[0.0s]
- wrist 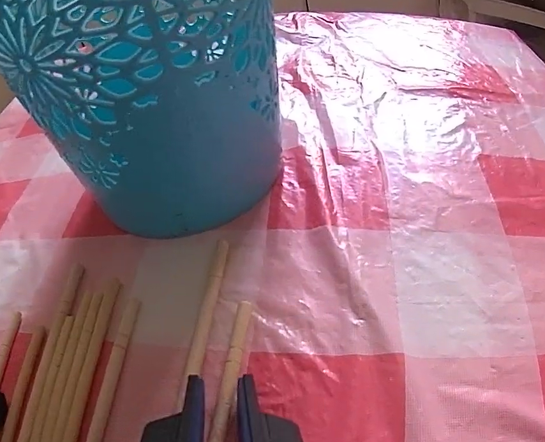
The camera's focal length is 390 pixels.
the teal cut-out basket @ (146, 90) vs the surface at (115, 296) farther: the surface at (115, 296)
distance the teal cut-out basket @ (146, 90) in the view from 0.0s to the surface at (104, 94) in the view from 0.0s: 13 millimeters
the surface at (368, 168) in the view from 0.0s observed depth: 189 millimeters
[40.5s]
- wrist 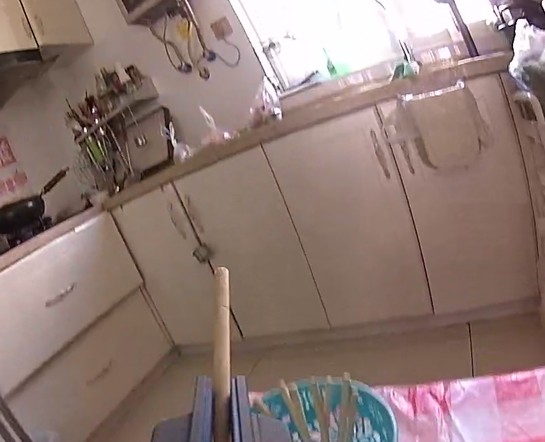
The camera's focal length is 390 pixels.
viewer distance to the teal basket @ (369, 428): 240 millimeters
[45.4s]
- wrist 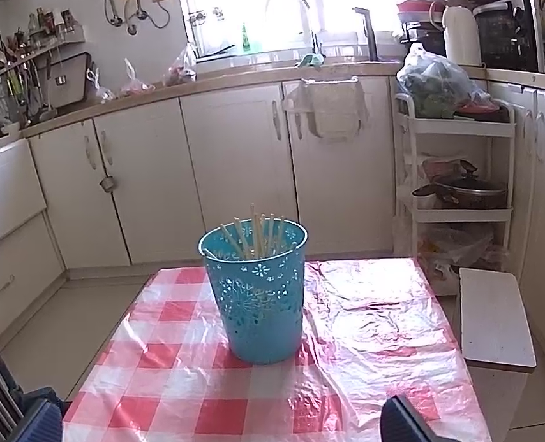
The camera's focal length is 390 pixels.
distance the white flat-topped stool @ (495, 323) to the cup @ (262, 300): 595 millimeters
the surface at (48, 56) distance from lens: 1712 millimeters
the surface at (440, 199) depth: 1167 millimeters
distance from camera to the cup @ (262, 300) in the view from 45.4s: 440 millimeters
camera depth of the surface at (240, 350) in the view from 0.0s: 133 millimeters
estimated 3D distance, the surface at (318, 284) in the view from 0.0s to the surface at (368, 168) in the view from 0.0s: 71 millimeters
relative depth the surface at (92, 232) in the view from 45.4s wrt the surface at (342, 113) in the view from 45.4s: 394 millimeters
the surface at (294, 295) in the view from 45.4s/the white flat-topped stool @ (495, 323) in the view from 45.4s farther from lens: the white flat-topped stool @ (495, 323) in the view from 45.4s
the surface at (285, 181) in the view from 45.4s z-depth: 1432 millimeters
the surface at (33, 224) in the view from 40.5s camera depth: 1411 millimeters
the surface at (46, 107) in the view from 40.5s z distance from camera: 1913 millimeters
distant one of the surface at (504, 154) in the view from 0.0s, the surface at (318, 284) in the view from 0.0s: the surface at (504, 154) in the view from 0.0s
